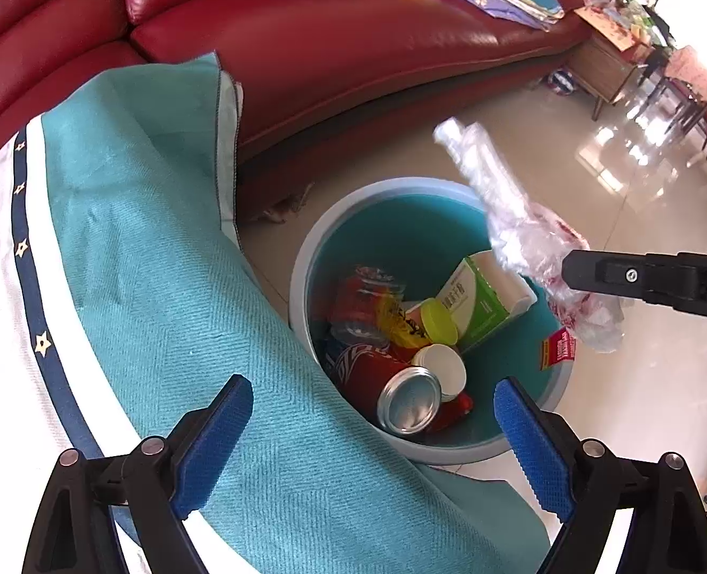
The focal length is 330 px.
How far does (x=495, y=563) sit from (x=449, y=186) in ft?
0.94

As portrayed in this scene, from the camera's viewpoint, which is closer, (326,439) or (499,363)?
(326,439)

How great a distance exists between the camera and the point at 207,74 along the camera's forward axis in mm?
318

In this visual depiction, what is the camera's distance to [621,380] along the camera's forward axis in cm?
67.3

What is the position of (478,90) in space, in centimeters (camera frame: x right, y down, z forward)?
(34.0, -55.3, 75.2)

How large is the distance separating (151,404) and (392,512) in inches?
4.92

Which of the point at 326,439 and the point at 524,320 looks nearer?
the point at 326,439

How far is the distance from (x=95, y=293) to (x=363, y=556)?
198mm

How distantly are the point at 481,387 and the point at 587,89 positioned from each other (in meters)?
1.76

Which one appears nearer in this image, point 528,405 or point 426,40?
point 528,405

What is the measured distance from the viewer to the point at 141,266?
156mm

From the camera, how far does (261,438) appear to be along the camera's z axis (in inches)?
5.23

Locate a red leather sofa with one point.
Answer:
(359, 36)

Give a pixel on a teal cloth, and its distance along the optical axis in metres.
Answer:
[156, 265], 0.157 metres

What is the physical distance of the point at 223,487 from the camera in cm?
12.1

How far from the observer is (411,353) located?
326 millimetres

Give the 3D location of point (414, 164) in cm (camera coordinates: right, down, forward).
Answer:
(16.3, -33.7, 84.9)

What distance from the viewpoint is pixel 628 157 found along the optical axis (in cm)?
115.8

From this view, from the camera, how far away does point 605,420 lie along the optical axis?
624 millimetres
